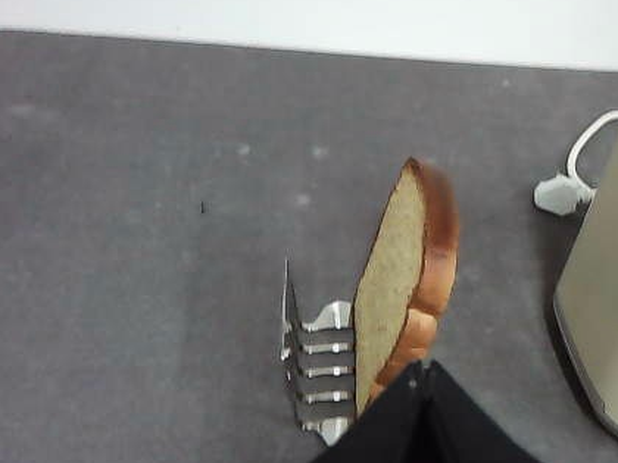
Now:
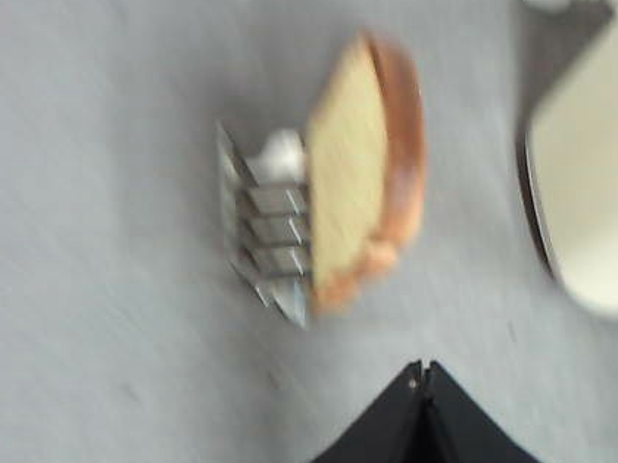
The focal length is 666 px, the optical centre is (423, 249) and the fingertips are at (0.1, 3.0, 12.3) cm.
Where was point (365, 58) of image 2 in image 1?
[409, 174]
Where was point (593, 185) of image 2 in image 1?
[616, 289]
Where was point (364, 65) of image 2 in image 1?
[407, 179]
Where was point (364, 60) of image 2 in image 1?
[407, 177]
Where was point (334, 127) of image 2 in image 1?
[380, 245]
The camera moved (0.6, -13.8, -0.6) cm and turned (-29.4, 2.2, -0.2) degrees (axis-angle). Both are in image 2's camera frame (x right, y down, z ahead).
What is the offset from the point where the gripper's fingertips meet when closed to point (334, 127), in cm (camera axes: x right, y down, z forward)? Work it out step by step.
In image 1: (380, 245)
Lens distortion: small
Without the rotation = (380, 245) rotated by (29.4, -2.2, 0.2) degrees = (346, -133)
Disparity in y = -133 - 127 = -260 px
Pixels from centre = -133 - 249 = -382 px
Depth = (focal length × move down - pixels from centre × move ahead) / disparity = (666 × (-13.8) - (-382) × (-0.6)) / (-260) = (-9190.8 - 229.2) / (-260) = -9420 / (-260) = 36.2 cm
Right of the camera = (x - centre x) × depth / focal length = (334 - 423) × 36.2 / 666 = -4.8 cm
Down from the camera = (y - centre y) × depth / focal length = (127 - 249) × 36.2 / 666 = -6.6 cm
Offset = (right, down, depth) - fingertips = (-4.8, -6.6, 36.2) - (0.1, 3.0, 12.3) = (-4.9, -9.6, 23.9) cm
If I closed now, would that point be between the fingertips? no
